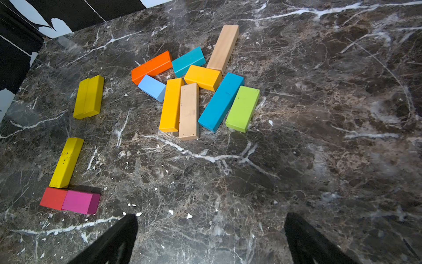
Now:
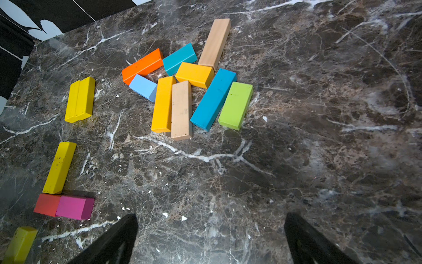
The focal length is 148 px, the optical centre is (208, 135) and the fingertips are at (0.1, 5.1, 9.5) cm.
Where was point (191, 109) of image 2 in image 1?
[198, 111]
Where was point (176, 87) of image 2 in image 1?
[184, 89]
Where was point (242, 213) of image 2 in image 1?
[247, 213]
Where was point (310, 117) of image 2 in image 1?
[315, 123]
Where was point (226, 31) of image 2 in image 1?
[234, 37]
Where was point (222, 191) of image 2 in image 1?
[227, 191]
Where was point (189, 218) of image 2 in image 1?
[194, 216]
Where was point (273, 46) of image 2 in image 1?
[280, 53]
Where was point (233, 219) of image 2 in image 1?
[238, 218]
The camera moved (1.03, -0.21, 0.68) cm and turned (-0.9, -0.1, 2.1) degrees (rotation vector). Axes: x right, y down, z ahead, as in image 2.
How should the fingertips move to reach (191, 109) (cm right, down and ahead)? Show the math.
Match in image 1: (198, 111)
Lens distortion: small
Without the rotation = (198, 111) rotated by (0.9, 0.1, -2.1) degrees = (197, 109)
Disparity in x = 197 - 191 = 6 px, too small to triangulate
Depth ≈ 23.6 cm
Right of the camera ≈ -2.8 cm
Down from the camera ≈ -3.8 cm
From the fingertips = (right, down, depth) - fingertips = (-2.8, -3.8, 23.6) - (0.1, 5.1, 9.5) = (-2.9, -8.9, 14.1) cm
Is that point where the fingertips would close? no
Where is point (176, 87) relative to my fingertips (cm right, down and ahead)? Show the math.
Match in image 1: (184, 89)
Lens distortion: small
Without the rotation = (184, 89) rotated by (0.9, 0.1, -2.1) degrees = (182, 87)
Disparity in x = 182 - 176 = 6 px, too small to triangulate
Depth ≈ 24.6 cm
Right of the camera ≈ -5.4 cm
Down from the camera ≈ -7.4 cm
From the fingertips = (right, down, depth) - fingertips = (-5.4, -7.4, 24.6) - (0.1, 5.1, 9.5) = (-5.5, -12.5, 15.1) cm
Is that point where the fingertips would close? no
